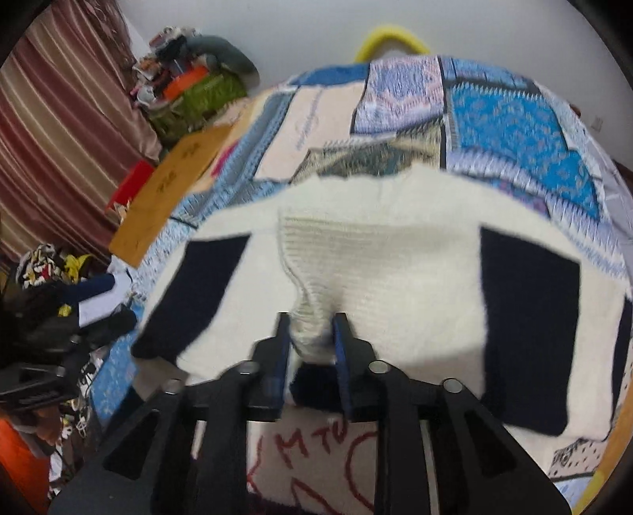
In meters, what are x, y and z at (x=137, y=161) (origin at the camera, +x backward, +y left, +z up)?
(-1.244, 1.155, 0.683)

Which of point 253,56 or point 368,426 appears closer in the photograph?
point 368,426

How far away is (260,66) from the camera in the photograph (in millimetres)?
1146

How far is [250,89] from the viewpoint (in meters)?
1.341

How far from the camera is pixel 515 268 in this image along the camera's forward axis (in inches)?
4.07

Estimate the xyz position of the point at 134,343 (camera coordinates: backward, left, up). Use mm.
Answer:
(-206, 189, -87)

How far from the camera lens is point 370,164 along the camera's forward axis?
298 millimetres

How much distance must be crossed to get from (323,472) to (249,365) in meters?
0.084

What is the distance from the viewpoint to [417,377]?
9.8cm

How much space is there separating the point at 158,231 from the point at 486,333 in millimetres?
625

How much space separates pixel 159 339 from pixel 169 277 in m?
0.086

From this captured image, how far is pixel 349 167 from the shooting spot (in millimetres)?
324

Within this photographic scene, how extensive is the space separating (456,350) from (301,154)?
1.329ft

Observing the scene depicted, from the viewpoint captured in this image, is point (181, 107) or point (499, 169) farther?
point (181, 107)

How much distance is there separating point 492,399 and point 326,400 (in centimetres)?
8.9

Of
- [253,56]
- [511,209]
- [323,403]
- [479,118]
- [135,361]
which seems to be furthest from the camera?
[253,56]

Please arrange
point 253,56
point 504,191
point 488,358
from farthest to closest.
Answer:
point 253,56, point 504,191, point 488,358

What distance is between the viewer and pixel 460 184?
170 millimetres

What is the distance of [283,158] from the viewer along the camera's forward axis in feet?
1.394

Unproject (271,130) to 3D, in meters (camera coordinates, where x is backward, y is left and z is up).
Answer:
(-0.465, 0.080, 0.281)

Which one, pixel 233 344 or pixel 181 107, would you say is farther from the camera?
pixel 181 107

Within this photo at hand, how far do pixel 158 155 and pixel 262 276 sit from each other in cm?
173.0

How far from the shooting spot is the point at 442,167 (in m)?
0.213

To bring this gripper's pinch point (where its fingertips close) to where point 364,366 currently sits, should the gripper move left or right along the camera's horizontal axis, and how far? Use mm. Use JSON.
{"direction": "right", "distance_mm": 19}

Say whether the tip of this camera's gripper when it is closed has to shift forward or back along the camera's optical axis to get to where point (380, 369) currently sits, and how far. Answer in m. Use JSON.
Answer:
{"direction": "back", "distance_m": 0.054}

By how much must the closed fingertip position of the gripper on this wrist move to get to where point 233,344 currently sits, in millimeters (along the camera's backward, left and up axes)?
(-30, 54, -21)

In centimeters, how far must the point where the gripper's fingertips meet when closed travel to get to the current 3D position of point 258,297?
5.8
